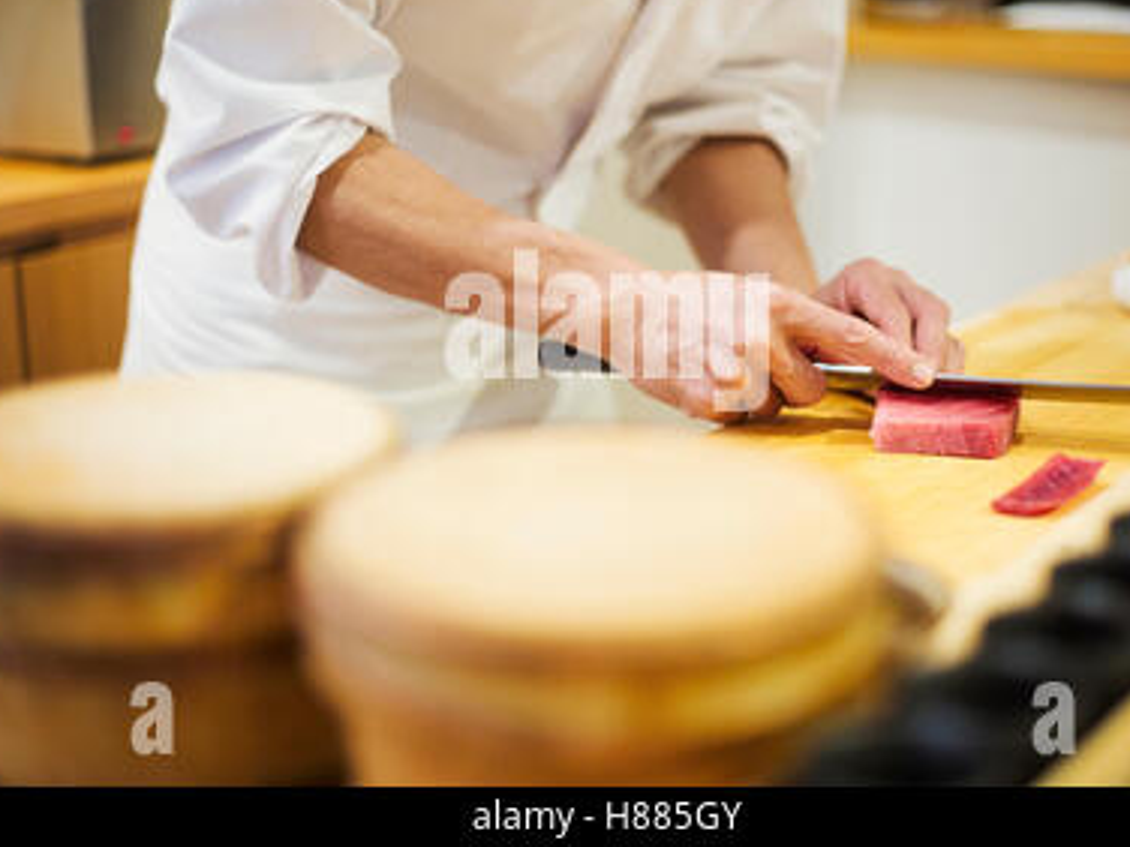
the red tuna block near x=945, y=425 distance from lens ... 142.8 centimeters
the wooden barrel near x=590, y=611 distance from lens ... 84.4 centimeters
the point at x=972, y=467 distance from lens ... 141.3 centimeters
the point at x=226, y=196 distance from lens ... 148.1 centimeters
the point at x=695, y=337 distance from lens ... 144.3 centimeters
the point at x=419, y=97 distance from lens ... 167.1 centimeters
